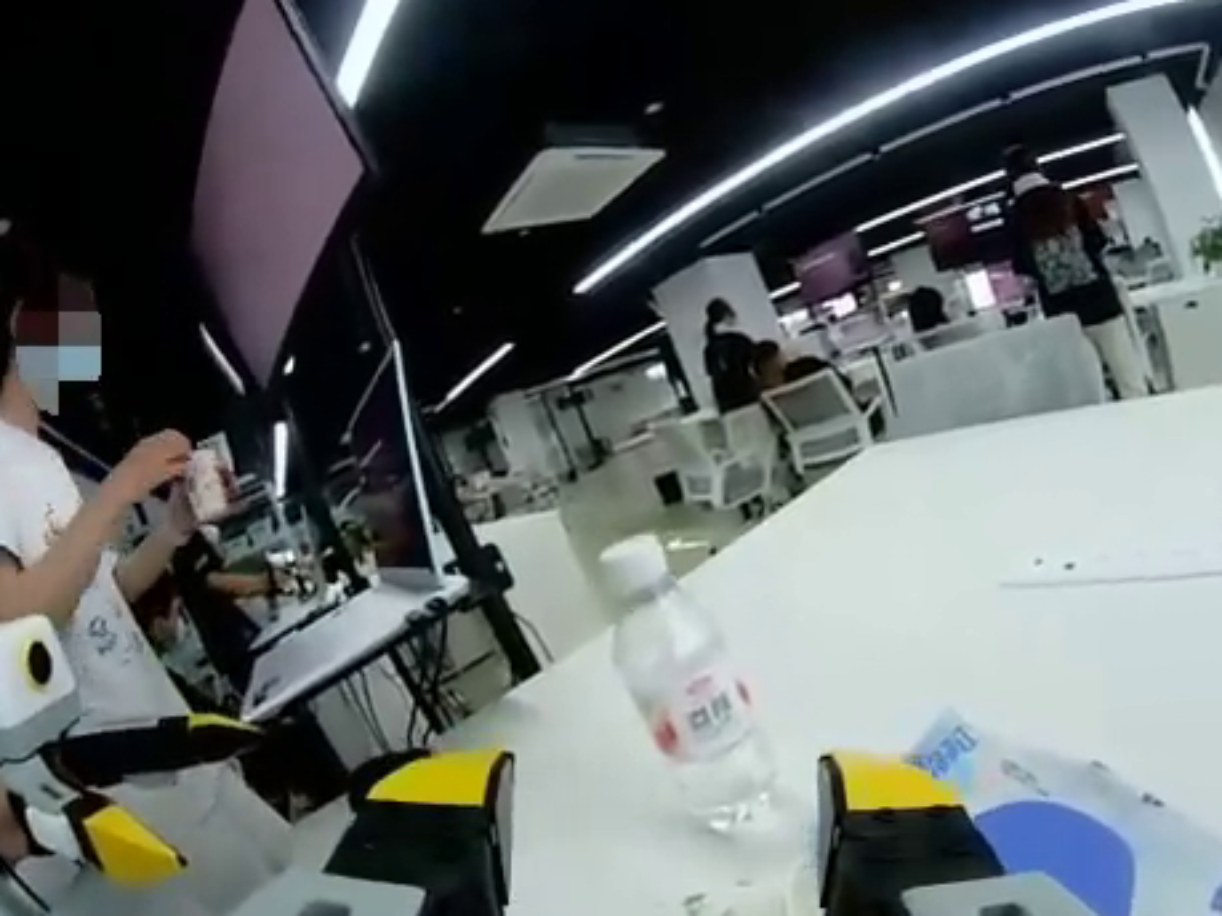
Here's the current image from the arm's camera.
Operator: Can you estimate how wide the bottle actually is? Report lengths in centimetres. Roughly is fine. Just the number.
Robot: 5
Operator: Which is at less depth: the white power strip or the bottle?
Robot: bottle
